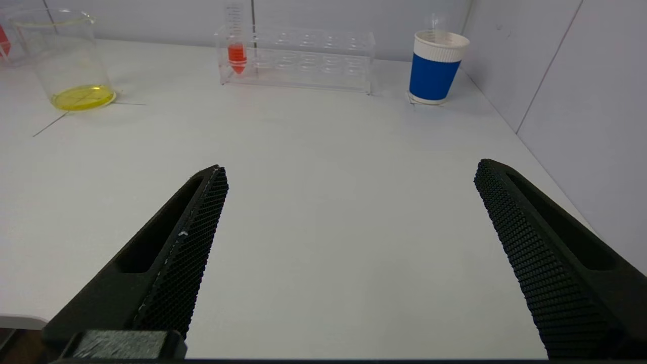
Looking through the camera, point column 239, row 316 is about 0.222 meters away.
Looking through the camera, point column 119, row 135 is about 0.384 meters away.
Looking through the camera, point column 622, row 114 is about 0.288 meters away.
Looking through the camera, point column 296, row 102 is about 0.481 meters away.
